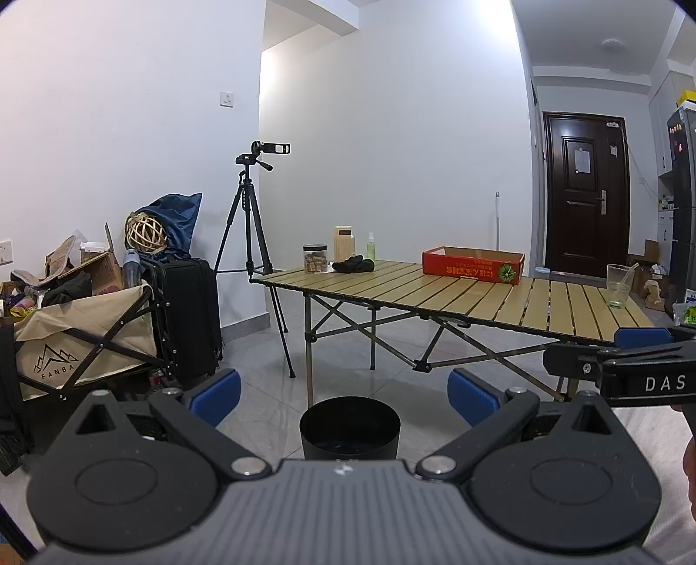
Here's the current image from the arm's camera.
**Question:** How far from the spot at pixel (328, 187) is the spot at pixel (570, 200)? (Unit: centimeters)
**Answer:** 303.9cm.

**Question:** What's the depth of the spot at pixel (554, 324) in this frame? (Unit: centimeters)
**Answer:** 55.9cm.

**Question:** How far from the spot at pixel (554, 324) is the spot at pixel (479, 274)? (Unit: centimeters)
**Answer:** 40.4cm.

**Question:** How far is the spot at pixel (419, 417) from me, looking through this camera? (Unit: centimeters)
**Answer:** 107.2cm.

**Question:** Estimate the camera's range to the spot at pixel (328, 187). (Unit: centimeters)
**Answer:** 280.9cm.

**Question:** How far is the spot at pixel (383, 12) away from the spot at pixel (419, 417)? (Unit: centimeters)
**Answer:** 299.8cm.

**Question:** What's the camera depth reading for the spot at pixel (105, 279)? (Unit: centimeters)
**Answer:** 87.6cm.

